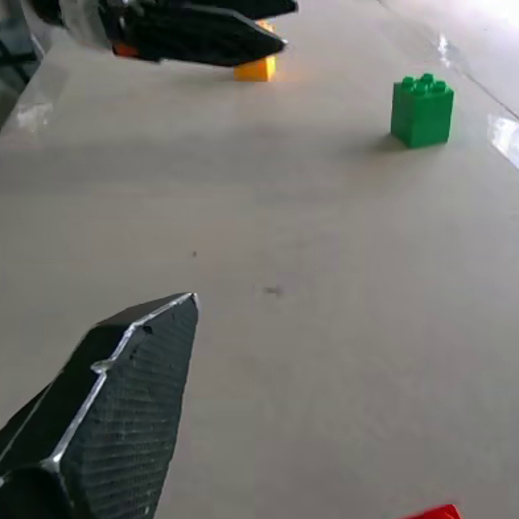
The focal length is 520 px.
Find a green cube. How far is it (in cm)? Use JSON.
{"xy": [423, 102], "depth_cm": 33.2}
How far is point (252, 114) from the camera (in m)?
0.41
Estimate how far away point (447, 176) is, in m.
0.33
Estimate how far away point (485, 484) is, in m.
0.17
